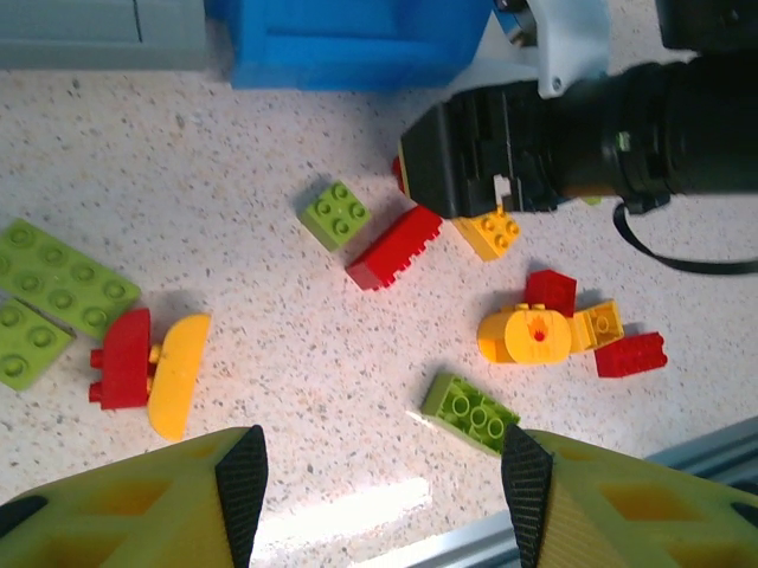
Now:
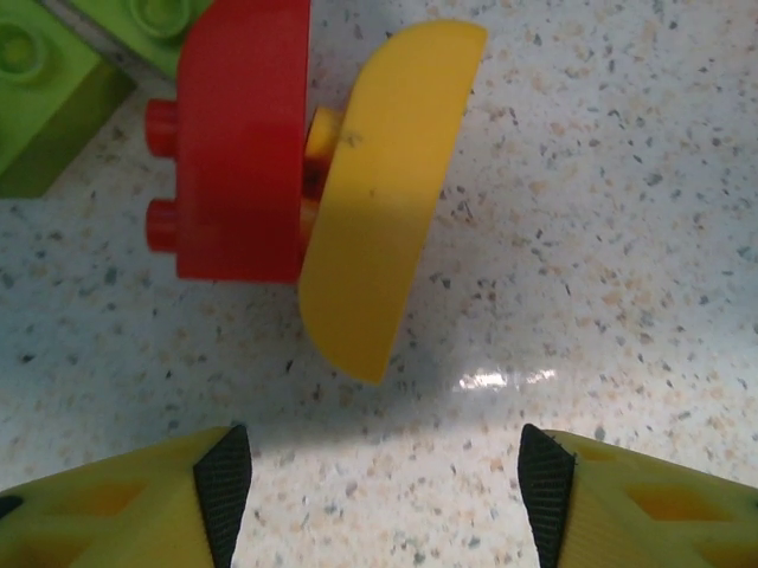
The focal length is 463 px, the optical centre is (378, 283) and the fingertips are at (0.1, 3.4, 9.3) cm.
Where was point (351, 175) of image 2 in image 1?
[165, 368]
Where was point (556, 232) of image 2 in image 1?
[270, 375]
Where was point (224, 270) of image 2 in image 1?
[119, 405]
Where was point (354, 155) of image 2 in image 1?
[166, 361]
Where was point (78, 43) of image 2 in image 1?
[59, 329]
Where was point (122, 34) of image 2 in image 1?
[76, 325]
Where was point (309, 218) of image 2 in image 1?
[151, 383]
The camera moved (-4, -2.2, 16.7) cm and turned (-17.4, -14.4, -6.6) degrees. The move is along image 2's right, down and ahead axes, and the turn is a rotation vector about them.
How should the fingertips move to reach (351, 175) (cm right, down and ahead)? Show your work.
In image 1: (165, 368)
Lens distortion: too large to triangulate
Depth ≈ 7.5 cm
Right of the camera = (x − centre x) × depth / focal length = (351 − 378) × 7.5 / 463 = -0.4 cm
Down from the camera = (y − centre y) × depth / focal length = (175 − 283) × 7.5 / 463 = -1.7 cm
Offset = (right, down, depth) − fingertips = (-0.4, -1.7, 7.5) − (0.1, 3.4, 9.3) = (-0.5, -5.1, -1.8) cm
Would closing now pinch that exact spot? no
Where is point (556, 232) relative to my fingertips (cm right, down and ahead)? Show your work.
In image 1: (270, 375)
Lens distortion: small
With the camera's turn undone = (270, 375) rotated by (17.4, 14.4, 6.6) degrees = (388, 226)
Parallax in x = 388 − 556 = -168 px
Pixels from centre = 388 − 378 = 10 px
Depth = (focal length × move right − pixels from centre × move ahead) / parallax = (463 × (-4) − 10 × 16.7) / (-168) = (-1852 − 167) / (-168) = -2019 / (-168) = 12.0 cm
Right of the camera = (x − centre x) × depth / focal length = (556 − 378) × 12.0 / 463 = 4.6 cm
Down from the camera = (y − centre y) × depth / focal length = (232 − 283) × 12.0 / 463 = -1.3 cm
Offset = (right, down, depth) − fingertips = (4.6, -1.3, 12.0) − (0.1, 3.4, 9.3) = (4.5, -4.7, 2.7) cm
Would closing now pinch that exact spot? no
